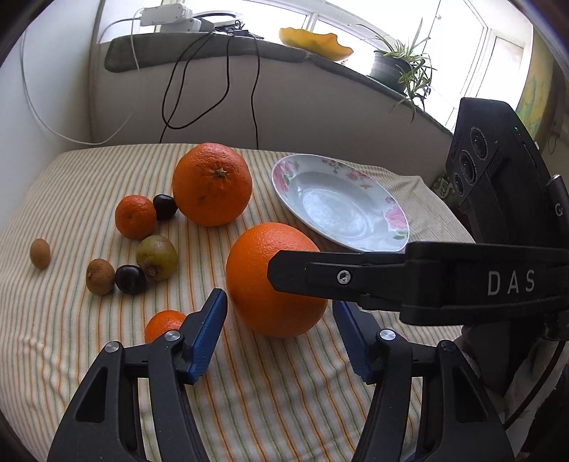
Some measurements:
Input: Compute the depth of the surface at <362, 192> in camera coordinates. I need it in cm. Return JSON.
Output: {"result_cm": 29.2}
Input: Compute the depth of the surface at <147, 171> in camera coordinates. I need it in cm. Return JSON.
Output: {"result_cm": 23.0}
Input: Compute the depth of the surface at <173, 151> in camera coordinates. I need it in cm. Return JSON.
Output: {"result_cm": 27.1}
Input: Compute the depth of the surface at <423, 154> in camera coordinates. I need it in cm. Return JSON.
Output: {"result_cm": 62.8}
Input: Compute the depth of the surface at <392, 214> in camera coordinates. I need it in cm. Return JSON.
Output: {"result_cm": 26.0}
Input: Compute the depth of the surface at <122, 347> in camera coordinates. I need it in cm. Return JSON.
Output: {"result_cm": 6.2}
